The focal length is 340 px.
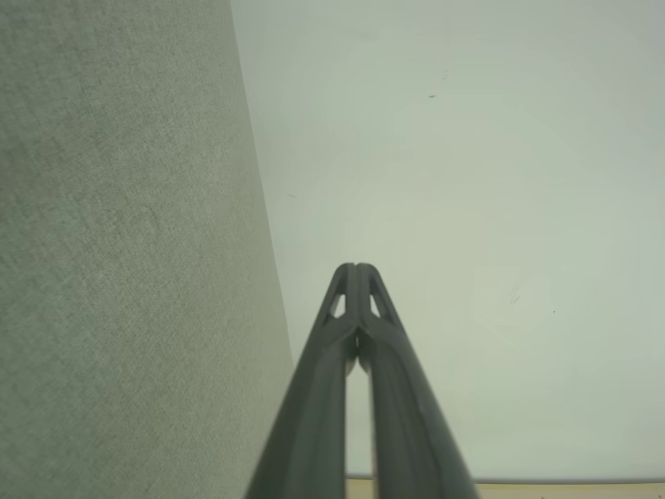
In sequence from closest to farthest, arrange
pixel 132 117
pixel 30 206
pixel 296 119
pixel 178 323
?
pixel 30 206, pixel 132 117, pixel 178 323, pixel 296 119

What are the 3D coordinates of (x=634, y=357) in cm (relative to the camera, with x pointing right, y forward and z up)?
(61.6, 63.4, -21.9)

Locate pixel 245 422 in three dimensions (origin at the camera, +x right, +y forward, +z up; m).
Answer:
(-0.093, 0.354, -0.186)

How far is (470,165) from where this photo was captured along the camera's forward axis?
0.525 metres

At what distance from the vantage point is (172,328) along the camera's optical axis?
0.218 m

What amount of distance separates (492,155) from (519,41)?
0.152 metres

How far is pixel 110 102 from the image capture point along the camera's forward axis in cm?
16.7

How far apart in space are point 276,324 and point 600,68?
0.581 meters

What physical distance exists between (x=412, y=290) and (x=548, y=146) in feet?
1.055

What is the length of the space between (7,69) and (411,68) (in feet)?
1.594

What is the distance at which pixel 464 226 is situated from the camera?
0.568 meters

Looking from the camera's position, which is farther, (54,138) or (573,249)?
(573,249)

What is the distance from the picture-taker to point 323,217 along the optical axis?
0.604m

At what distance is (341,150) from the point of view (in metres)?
0.560

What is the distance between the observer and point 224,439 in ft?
0.986

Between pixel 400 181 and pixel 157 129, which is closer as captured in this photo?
pixel 157 129

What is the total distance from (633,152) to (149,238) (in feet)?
2.107

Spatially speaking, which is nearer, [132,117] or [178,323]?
[132,117]

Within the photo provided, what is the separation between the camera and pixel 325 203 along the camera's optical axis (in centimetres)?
59.8

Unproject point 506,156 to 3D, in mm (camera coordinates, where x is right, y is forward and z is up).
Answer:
(269, 512, 144)

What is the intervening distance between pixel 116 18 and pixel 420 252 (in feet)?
1.704

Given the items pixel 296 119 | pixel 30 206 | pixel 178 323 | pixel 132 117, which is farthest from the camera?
pixel 296 119

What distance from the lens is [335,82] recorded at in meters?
0.524
